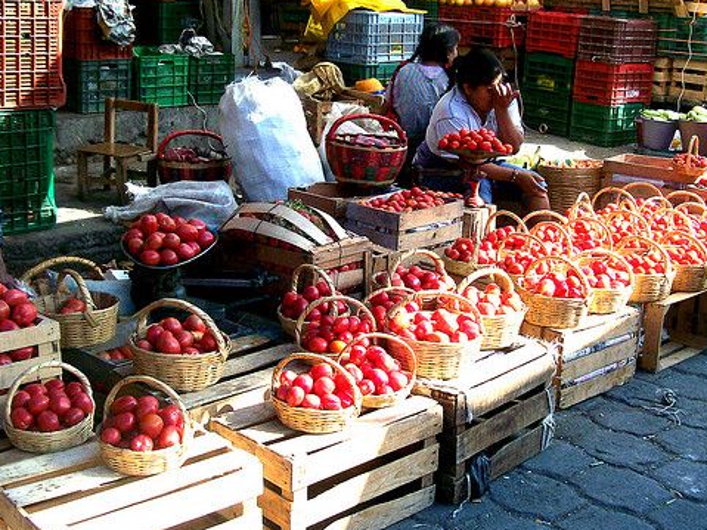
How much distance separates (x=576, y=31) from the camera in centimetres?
1113

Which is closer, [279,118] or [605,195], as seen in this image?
[279,118]

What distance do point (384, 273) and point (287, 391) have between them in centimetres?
137

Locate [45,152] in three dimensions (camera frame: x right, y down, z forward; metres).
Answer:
(-2.12, -0.77, 6.93)

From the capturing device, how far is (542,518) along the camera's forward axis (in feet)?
13.2

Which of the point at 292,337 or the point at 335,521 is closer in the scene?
the point at 335,521

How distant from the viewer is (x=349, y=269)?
16.5ft

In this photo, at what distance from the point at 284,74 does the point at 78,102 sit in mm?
2062

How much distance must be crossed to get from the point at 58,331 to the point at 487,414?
1835 mm

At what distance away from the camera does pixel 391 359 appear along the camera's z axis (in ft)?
13.2

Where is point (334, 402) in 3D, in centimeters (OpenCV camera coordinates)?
(-7, 50, 367)

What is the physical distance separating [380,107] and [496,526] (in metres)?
5.05

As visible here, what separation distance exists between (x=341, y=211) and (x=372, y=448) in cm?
252

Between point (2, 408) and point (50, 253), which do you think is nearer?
point (2, 408)

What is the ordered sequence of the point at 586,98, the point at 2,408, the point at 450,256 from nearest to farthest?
the point at 2,408, the point at 450,256, the point at 586,98

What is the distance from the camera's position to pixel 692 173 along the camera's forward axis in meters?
7.35

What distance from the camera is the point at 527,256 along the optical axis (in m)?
5.36

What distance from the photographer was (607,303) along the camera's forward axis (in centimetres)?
517

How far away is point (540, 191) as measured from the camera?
22.5 feet

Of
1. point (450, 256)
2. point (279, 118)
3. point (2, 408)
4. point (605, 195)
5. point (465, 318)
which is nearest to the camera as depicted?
point (2, 408)

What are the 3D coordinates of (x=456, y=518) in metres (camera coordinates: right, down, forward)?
(0.41, 1.00, 3.98)

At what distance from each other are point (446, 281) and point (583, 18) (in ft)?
23.2

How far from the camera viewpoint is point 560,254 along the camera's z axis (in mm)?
5339
